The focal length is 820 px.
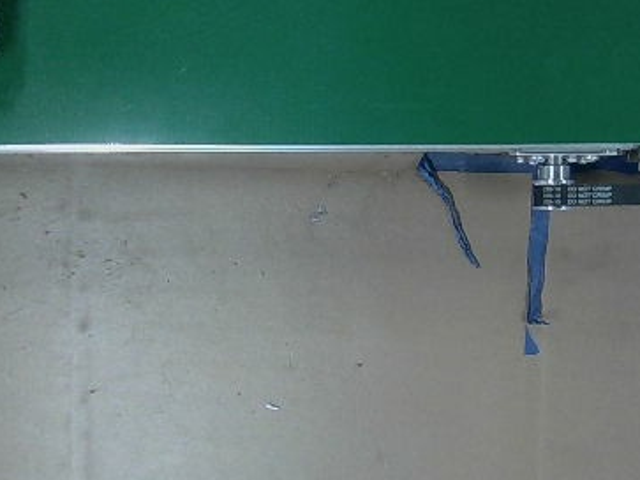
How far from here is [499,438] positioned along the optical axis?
1.413ft

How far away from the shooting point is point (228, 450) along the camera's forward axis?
453mm

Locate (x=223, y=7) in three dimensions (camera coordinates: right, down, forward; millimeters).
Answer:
(-42, -103, 376)

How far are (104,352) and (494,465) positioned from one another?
22.0 centimetres

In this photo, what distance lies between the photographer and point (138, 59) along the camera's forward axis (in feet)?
1.252

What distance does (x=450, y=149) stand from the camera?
14.60 inches

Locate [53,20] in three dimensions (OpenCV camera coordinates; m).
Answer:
(-0.118, -0.098, 0.388)

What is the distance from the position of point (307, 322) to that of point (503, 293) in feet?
0.348

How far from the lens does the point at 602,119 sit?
34.9 centimetres

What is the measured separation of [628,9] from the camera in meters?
0.349

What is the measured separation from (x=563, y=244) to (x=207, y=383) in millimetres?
206

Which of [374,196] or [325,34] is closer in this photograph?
[325,34]

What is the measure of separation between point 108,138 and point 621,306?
26.8cm

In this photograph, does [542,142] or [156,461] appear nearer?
[542,142]

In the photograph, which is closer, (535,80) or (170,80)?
(535,80)

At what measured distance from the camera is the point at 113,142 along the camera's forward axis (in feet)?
1.255

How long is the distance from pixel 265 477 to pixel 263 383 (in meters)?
0.052

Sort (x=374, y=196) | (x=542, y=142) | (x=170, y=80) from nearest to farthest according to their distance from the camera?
(x=542, y=142) → (x=170, y=80) → (x=374, y=196)

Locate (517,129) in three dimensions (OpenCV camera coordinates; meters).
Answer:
(0.086, -0.048, 0.354)

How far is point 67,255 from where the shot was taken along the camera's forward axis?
0.463 metres

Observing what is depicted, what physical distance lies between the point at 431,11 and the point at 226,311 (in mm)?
193

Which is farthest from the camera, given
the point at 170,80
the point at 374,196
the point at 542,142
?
the point at 374,196

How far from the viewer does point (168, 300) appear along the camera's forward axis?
17.93 inches
